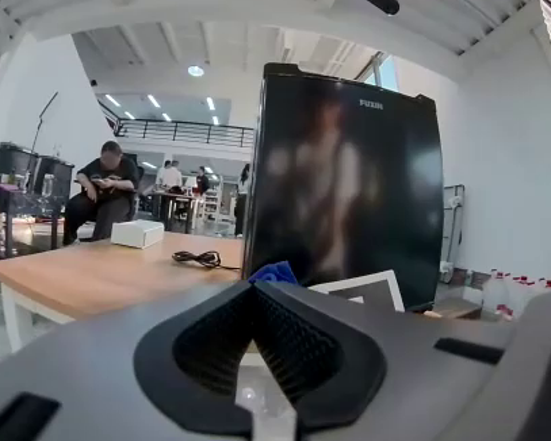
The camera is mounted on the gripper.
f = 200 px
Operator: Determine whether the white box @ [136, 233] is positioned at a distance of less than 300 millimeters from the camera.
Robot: no
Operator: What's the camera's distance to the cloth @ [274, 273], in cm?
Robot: 30 centimeters
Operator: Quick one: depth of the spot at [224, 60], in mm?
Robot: 4667 millimeters
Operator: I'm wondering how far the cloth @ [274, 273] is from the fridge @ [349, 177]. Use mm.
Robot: 202 millimeters
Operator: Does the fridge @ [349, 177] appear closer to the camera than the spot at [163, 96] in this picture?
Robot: yes
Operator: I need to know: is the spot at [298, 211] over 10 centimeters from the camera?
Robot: yes
